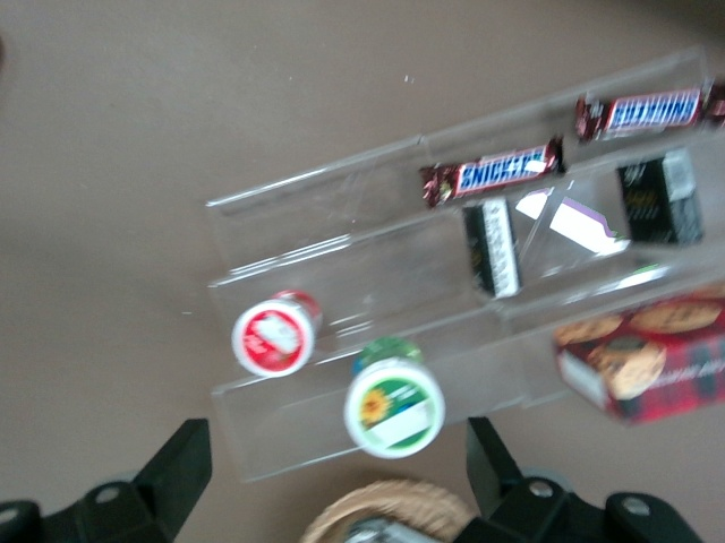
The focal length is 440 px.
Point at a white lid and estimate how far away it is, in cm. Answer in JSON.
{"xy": [401, 419], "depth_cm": 25.1}
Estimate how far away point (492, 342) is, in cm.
33.9
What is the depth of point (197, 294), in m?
0.482
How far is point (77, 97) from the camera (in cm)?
46.2
